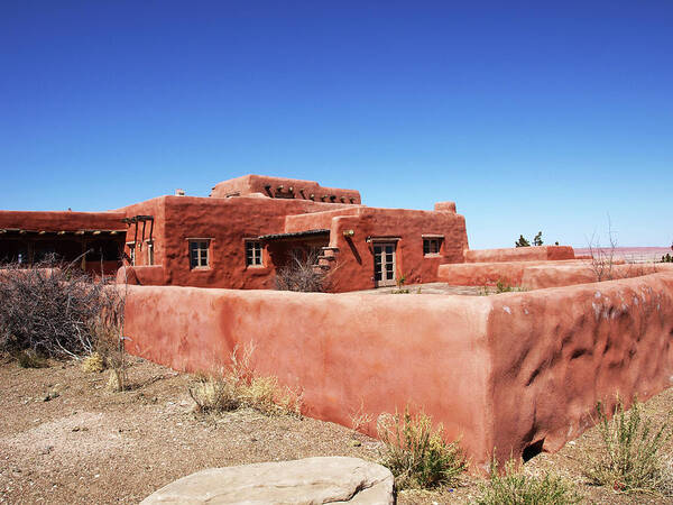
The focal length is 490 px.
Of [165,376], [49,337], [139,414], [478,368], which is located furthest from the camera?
[49,337]

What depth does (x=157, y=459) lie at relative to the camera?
406 cm

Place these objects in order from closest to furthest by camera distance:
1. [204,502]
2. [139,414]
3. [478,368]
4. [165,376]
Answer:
[204,502] < [478,368] < [139,414] < [165,376]

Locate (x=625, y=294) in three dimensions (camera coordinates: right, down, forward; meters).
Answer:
(2.96, 0.43, 5.02)

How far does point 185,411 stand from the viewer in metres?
5.24

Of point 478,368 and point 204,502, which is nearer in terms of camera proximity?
point 204,502

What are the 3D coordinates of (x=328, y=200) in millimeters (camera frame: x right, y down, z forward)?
(-411, -2548, 23922)

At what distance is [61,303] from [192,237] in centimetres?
639

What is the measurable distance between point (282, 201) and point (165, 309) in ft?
33.8

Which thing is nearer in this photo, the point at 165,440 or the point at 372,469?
the point at 372,469

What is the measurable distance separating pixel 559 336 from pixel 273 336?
2.83 meters

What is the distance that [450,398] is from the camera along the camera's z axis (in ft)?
12.1

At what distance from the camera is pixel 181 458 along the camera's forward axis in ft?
13.3

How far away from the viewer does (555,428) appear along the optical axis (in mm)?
4074

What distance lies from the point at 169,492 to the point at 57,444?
2315mm

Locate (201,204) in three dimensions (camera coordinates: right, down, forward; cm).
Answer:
(-416, -147, 1509)

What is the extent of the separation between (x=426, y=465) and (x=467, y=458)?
0.35 m

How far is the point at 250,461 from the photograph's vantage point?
3.91 m

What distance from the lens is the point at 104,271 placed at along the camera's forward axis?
17062mm

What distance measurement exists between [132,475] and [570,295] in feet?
12.7

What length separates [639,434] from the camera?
14.4 feet

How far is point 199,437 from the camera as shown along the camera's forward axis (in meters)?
4.51

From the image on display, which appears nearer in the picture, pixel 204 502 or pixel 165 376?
pixel 204 502
